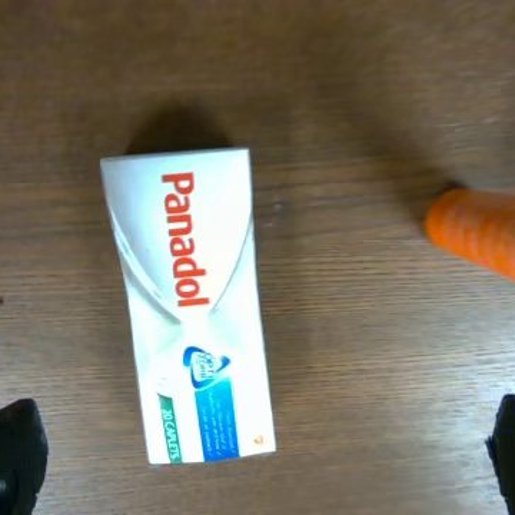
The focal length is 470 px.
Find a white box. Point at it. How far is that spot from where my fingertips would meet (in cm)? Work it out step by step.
Where the fingertips would meet: at (267, 423), depth: about 9.5 cm
White box: at (180, 192), depth: about 15.8 cm
Ahead = object depth - fingertip depth = 15.8 - 9.5 = 6.3 cm
Right of the fingertips: about -3.0 cm
Down from the fingertips: about -5.6 cm
Total distance = sqrt(ahead^2 + right^2 + down^2) = sqrt(6.3^2 + (-3.0)^2 + (-5.6)^2) = 8.9 cm
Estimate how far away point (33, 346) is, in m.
0.196
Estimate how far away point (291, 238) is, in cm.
19.5
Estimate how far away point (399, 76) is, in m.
0.184
